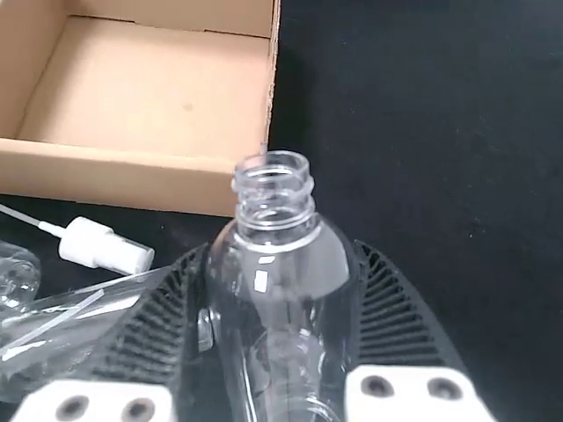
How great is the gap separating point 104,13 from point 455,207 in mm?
267

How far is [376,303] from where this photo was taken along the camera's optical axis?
10.2 cm

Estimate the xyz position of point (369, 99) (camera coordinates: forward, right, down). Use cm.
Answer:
(26.7, 6.2, -7.1)

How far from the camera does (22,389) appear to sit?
0.588ft

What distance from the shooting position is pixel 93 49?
0.901 ft

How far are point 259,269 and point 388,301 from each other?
0.03 metres

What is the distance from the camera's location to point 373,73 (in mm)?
277

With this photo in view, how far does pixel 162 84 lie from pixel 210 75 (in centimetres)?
3.2

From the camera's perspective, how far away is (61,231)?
0.671 feet

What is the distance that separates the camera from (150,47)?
0.28m

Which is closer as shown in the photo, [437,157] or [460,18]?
[437,157]

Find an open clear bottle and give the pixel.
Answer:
[274, 255]

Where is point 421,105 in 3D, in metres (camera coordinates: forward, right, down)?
(0.266, 0.096, -0.067)

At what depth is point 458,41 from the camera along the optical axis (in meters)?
0.29

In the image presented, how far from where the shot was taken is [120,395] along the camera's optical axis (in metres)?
0.08

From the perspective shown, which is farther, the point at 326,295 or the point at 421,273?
the point at 421,273

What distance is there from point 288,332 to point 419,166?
17.1 centimetres

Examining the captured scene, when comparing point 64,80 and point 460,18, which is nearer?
point 64,80
